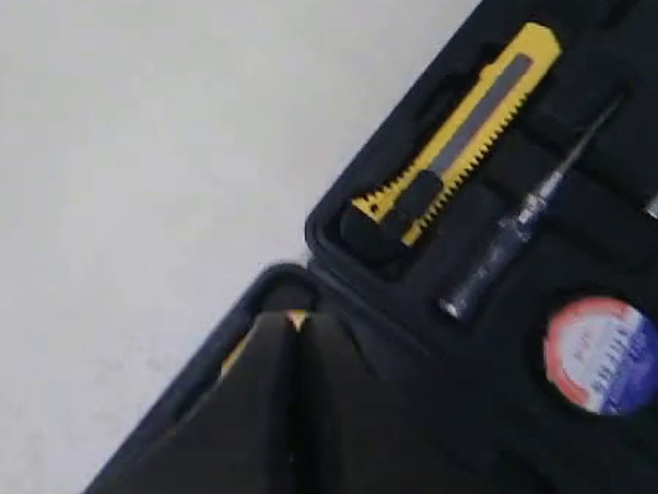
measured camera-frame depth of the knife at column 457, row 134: 35.0cm.
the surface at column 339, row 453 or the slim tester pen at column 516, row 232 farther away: The slim tester pen at column 516, row 232.
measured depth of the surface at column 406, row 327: 32.7cm.
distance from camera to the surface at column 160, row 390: 34.8cm.
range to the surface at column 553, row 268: 34.3cm.
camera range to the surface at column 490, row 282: 33.8cm.
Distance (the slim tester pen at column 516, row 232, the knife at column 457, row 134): 5.4cm.
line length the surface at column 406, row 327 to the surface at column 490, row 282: 4.5cm.
